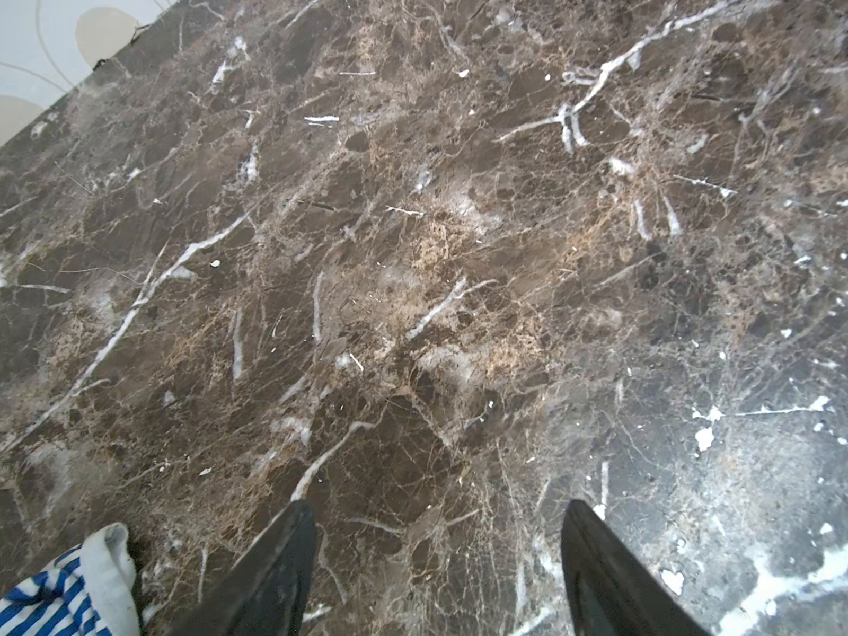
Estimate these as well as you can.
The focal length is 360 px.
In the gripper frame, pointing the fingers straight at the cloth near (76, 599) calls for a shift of 18 cm left and 11 cm down.
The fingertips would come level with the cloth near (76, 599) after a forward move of 4 cm.
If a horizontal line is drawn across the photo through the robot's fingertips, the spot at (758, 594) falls below it.
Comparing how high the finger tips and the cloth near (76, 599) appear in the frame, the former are higher.
